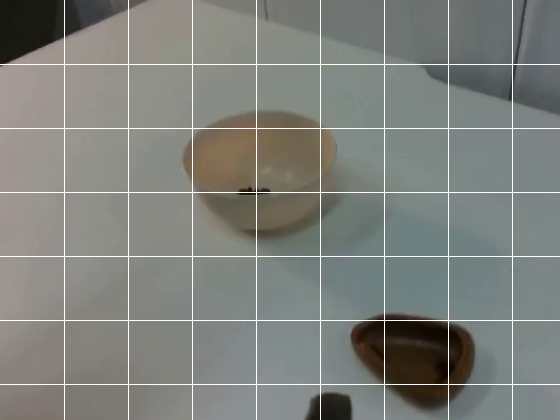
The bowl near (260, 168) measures 13.6cm across.
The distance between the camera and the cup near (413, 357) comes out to 51.1cm.
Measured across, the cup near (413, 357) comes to 9.1cm.
